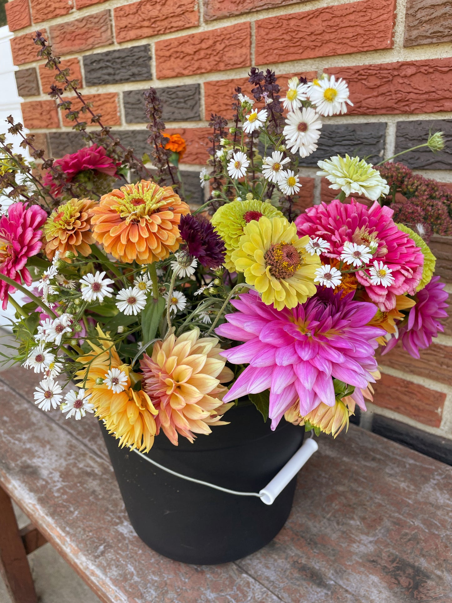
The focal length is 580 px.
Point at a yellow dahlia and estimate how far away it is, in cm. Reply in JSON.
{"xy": [121, 403], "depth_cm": 56.8}
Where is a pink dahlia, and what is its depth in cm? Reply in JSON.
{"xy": [301, 350], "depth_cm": 54.8}
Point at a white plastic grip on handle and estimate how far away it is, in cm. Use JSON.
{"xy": [288, 471], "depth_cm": 70.9}
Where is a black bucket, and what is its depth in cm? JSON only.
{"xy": [204, 506], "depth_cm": 68.2}
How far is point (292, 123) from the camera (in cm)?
61.3
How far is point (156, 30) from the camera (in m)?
1.013
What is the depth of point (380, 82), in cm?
79.7
